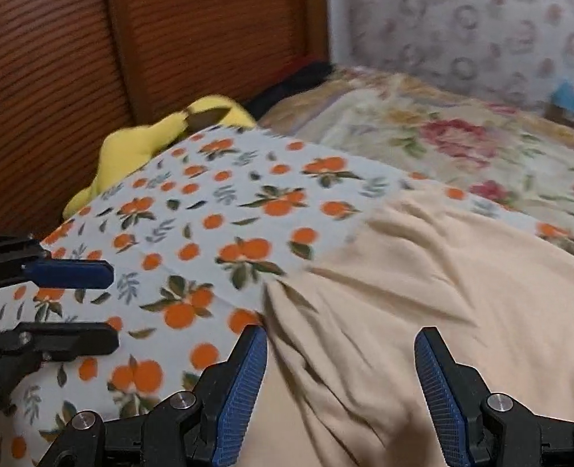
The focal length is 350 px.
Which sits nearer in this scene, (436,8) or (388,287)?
(388,287)

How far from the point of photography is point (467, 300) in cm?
21.3

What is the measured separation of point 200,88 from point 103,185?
54.7 centimetres

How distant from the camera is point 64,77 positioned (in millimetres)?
684

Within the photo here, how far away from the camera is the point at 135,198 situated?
38.2 centimetres

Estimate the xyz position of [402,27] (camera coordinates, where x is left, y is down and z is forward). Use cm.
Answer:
(-63.0, -121.7, 174.0)

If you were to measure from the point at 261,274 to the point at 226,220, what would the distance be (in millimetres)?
78

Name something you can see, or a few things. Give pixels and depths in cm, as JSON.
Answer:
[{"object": "orange-print sheet", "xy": [212, 229], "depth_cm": 31.5}, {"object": "beige garment", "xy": [452, 321], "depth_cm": 20.4}]

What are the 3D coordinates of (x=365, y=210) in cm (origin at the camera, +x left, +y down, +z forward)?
(-6.7, -2.0, 30.1)

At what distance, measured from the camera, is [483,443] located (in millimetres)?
58

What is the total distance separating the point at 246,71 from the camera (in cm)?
109.4

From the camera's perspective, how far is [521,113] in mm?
1025

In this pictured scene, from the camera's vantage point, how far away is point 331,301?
0.232m

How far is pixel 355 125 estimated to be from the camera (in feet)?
3.408

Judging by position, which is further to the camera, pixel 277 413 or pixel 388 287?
pixel 388 287

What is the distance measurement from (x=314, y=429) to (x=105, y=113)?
923mm

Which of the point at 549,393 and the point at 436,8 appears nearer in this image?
the point at 549,393

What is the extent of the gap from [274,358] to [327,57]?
230.1 cm
